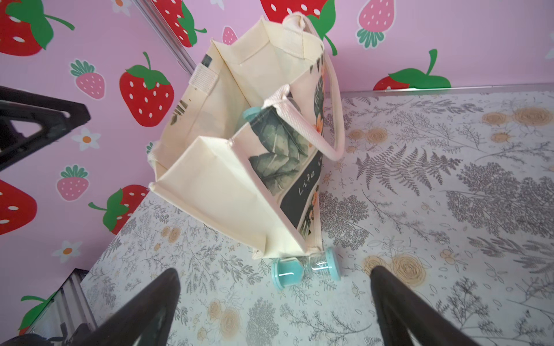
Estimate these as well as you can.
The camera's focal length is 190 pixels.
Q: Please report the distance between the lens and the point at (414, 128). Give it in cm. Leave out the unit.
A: 37.8
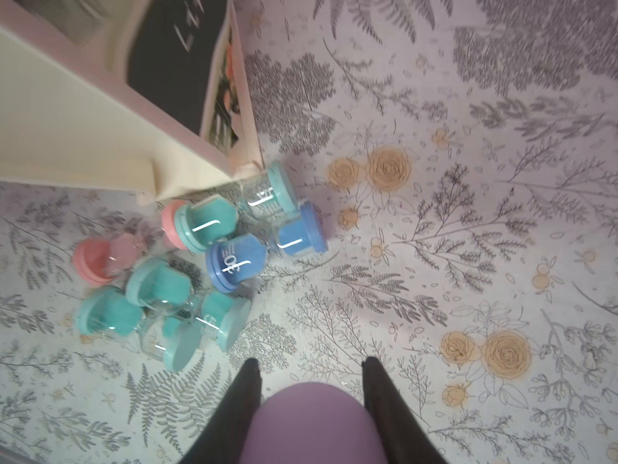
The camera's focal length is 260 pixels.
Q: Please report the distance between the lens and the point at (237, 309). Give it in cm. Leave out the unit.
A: 22.4
